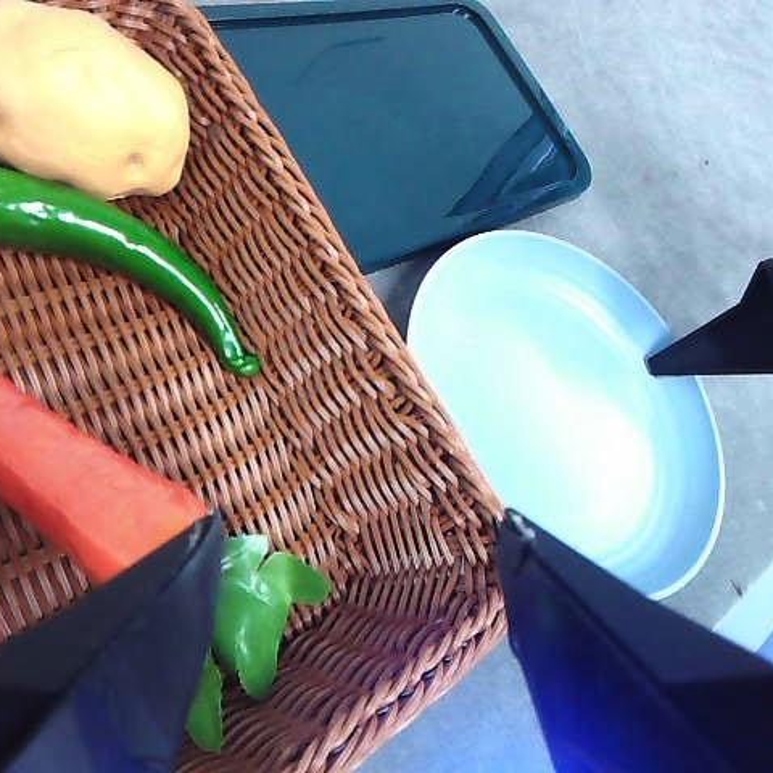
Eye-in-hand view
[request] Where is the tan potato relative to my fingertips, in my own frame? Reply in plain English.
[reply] To get to the tan potato: 10.3 cm to the left, 7.6 cm up and 16.0 cm forward.
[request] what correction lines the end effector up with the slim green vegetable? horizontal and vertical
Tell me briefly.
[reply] You'd go 11.4 cm to the left and 3.3 cm up.
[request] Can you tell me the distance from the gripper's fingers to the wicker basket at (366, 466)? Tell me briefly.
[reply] 16.2 cm from the fingertips.
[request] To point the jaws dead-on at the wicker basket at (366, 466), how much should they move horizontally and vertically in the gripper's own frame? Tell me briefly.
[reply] Go 0.1 cm to the right and 5.8 cm down.
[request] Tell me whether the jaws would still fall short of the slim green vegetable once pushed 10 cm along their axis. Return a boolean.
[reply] True
